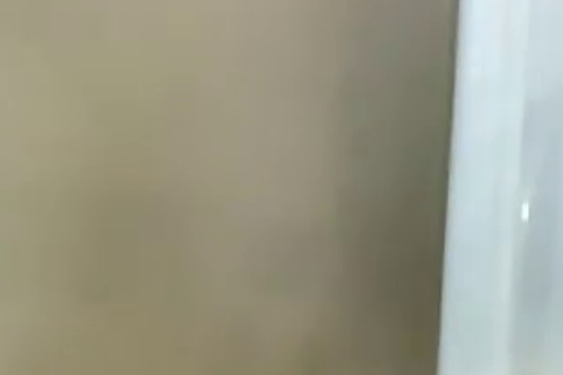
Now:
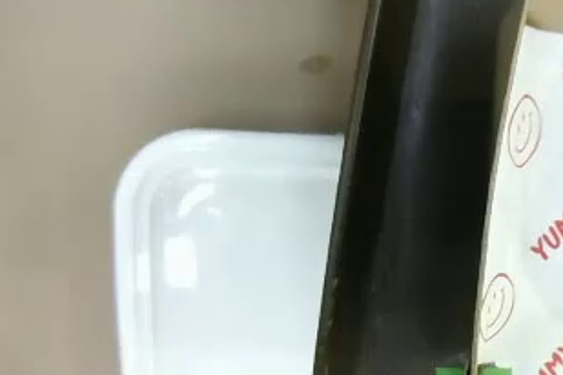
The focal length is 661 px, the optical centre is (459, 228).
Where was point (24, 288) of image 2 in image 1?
[240, 127]
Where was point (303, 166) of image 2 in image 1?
out of view
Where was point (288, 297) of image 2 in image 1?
out of view
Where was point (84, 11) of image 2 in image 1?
out of view
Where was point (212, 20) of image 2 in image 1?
out of view
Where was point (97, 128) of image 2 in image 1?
out of view
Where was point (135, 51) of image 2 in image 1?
out of view
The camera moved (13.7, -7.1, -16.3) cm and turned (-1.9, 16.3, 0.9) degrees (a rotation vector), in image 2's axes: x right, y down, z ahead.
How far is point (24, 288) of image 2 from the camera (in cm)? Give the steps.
In image 1: (240, 127)
Lens distortion: too large to triangulate
Estimated depth: about 33.0 cm
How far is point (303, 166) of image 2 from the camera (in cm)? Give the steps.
In image 1: out of view, so can't triangulate
Estimated depth: about 34.8 cm
